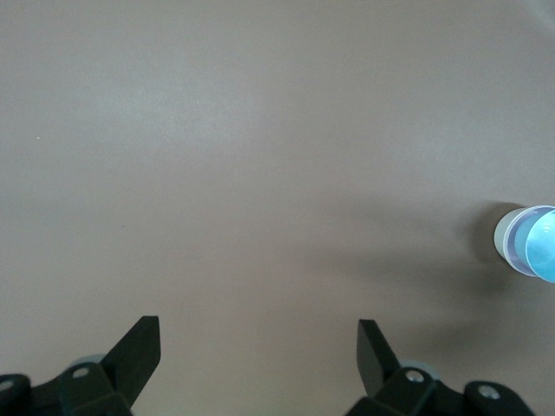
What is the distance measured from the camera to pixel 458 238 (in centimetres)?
59.4

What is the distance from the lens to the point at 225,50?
55.4 cm

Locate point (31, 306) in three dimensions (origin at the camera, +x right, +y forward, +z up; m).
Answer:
(-0.466, 0.624, -0.177)

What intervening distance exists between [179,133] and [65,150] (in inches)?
8.04

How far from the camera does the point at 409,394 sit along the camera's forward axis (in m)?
0.096

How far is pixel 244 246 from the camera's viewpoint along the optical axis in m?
0.602

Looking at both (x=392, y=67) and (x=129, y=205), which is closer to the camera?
(x=392, y=67)

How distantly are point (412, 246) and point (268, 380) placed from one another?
1.206ft

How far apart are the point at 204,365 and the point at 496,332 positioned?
549mm

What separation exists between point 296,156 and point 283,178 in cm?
4.5

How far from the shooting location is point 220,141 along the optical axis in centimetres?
57.5

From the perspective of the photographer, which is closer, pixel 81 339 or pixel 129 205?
pixel 129 205

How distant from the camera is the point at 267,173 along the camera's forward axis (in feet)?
1.911

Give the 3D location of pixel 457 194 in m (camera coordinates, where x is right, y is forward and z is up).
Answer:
(0.309, 0.583, 0.030)

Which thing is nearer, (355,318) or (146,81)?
(146,81)

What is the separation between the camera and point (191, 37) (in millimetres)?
551

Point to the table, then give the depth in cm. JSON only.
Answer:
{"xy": [258, 347], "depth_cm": 62.8}

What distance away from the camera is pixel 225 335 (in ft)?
2.056
